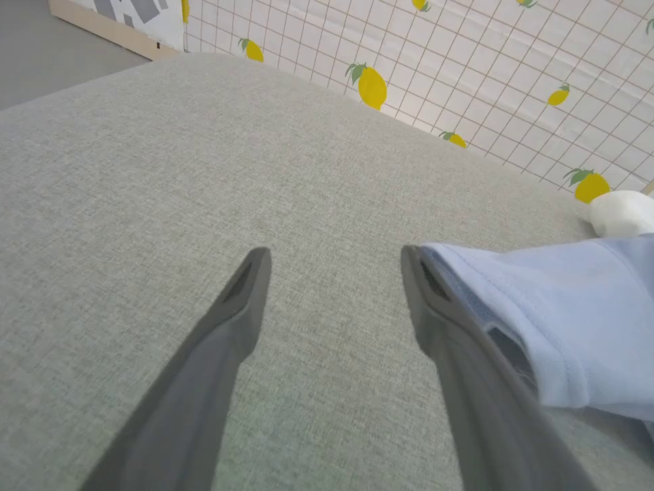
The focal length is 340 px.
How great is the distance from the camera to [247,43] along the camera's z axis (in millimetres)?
865

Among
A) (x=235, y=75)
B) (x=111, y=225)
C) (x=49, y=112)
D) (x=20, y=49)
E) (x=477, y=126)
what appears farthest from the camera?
(x=20, y=49)

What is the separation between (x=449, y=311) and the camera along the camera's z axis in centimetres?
8.0

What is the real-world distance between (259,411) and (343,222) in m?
0.116

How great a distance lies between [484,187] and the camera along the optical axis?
29.0 centimetres

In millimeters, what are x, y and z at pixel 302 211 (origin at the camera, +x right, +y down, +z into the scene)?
(-15, -21, 203)

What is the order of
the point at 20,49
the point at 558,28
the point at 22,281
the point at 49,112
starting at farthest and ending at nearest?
the point at 20,49 > the point at 558,28 > the point at 49,112 > the point at 22,281

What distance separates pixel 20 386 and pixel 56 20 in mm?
1507

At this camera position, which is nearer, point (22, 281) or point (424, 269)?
point (424, 269)

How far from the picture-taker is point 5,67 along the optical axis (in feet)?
2.770

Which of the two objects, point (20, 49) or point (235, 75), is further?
point (20, 49)

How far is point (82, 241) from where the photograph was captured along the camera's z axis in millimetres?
156

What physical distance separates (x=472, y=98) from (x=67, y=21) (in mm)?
1324

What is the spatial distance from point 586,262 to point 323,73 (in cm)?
81.0

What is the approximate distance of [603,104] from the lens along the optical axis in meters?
0.671

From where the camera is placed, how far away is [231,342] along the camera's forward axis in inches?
3.04

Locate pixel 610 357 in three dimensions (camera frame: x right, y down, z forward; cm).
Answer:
(12.4, 4.9, 14.3)

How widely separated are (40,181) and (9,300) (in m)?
0.078

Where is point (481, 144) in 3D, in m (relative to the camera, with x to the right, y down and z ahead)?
(0.384, -0.252, 0.812)

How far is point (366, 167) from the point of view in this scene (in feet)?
0.842

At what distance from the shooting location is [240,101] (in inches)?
11.21

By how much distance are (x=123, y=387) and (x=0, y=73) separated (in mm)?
1188

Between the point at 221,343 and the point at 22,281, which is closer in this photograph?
the point at 221,343
